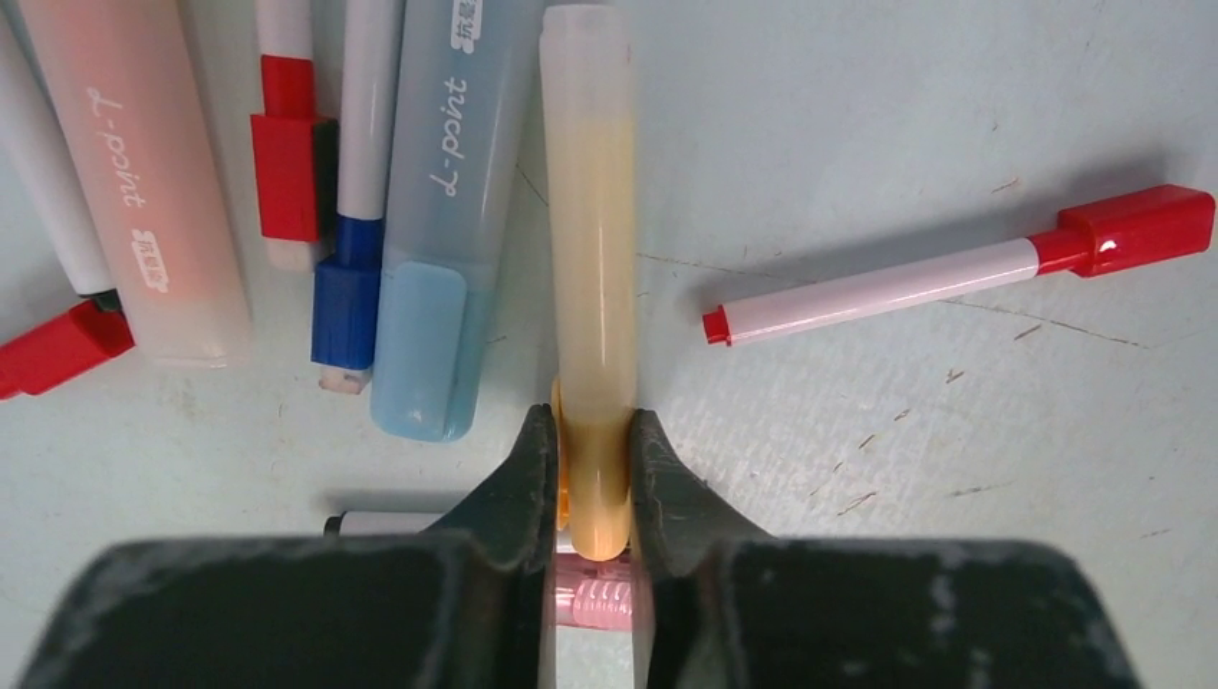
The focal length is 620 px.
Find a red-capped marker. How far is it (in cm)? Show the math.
Position in the image: (82, 338)
Endpoints: (44, 323), (72, 378)
Apparent size = √((72 - 44)² + (378 - 323)²) = 62 px
Real size ≈ 1.3 cm
Depth = focal length · real size / apparent size = 620 · 1.3 / 62 = 13.0 cm
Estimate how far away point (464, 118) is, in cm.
11.8
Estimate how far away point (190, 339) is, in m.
0.131
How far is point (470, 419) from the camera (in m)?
0.143
